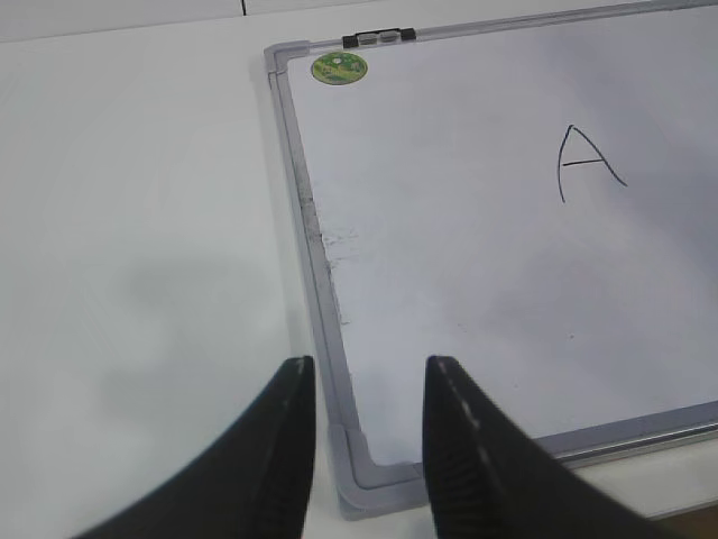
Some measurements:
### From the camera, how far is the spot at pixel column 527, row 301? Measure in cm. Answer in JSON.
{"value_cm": 36.7}

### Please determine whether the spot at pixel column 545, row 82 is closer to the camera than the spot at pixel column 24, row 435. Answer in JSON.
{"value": false}

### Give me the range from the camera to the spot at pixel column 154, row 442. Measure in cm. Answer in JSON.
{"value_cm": 32.2}

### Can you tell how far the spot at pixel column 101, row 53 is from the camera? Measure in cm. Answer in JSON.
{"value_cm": 59.3}

